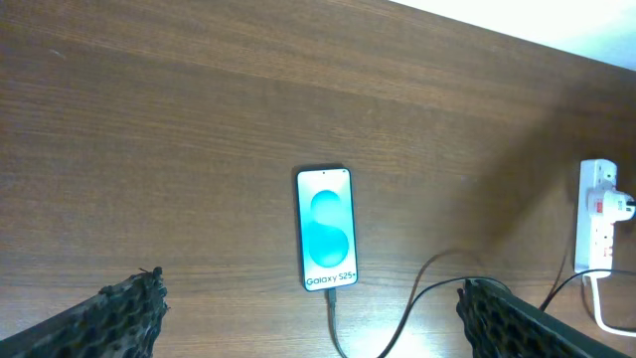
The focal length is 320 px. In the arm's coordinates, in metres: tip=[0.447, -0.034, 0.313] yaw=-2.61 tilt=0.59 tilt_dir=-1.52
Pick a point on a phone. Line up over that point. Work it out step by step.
Phone: pixel (323, 184)
Going straight down, the gripper lands at: (240, 221)
Offset right in the picture ≈ 0.105 m
Offset up in the picture ≈ 0.048 m
Picture right, in the arm's axes = (cos(yaw), sin(yaw)) = (cos(-2.61), sin(-2.61)) = (-0.862, -0.507)
Picture up, in the arm's axes = (-sin(yaw), cos(yaw)) = (0.507, -0.862)
Move = offset right × picture right + offset up × picture up = 0.105 × (-0.862, -0.507) + 0.048 × (0.507, -0.862) = (-0.066, -0.095) m
Target = tip + move = (0.447, -0.034) + (-0.066, -0.095) = (0.381, -0.129) m
Length of the move = √((-0.066)² + (-0.095)²) = 0.116 m
Lined up before the move (within 0.02 m)? 0.116 ≥ 0.02, so no
